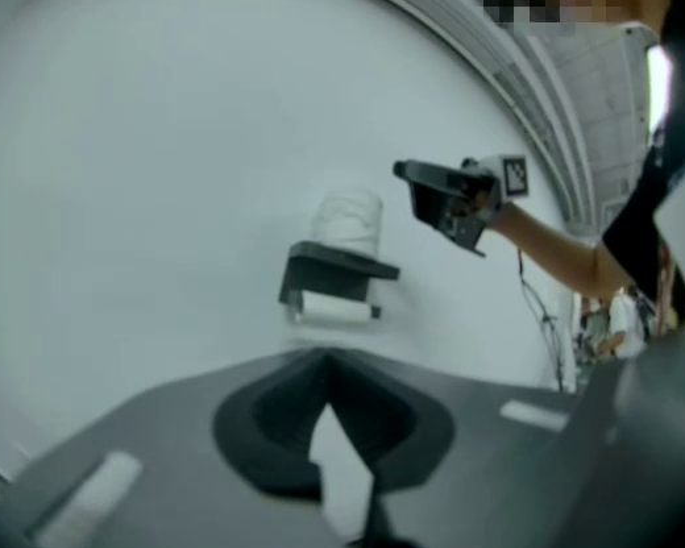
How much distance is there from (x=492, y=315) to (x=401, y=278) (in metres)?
0.497

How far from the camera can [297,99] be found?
33.0cm

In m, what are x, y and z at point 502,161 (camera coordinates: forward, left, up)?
(0.203, -0.218, 0.142)

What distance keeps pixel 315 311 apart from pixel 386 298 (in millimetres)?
221

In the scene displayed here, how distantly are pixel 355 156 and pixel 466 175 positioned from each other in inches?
10.29

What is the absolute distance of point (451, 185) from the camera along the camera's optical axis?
220 mm

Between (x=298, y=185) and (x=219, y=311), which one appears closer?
(x=219, y=311)

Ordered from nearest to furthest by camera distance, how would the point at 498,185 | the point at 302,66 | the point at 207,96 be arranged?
1. the point at 498,185
2. the point at 207,96
3. the point at 302,66

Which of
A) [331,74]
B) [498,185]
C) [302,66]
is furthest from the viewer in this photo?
[331,74]

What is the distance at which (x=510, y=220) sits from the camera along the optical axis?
0.235 m

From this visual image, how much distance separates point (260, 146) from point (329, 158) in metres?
0.142

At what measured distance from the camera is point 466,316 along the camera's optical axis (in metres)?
0.575

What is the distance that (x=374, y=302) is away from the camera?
41.4 centimetres

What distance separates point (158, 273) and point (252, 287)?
153 millimetres

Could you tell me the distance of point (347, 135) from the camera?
385 millimetres

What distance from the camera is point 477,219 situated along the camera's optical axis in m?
0.246

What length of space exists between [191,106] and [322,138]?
276 mm

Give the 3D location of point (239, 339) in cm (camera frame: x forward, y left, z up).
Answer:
(29.4, 16.5, -10.9)

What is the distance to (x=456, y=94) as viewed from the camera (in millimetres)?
651

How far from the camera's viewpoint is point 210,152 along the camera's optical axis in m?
0.263

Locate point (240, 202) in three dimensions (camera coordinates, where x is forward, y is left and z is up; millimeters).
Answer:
(292, 170, 118)

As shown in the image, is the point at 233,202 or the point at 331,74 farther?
the point at 331,74

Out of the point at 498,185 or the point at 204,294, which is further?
the point at 204,294
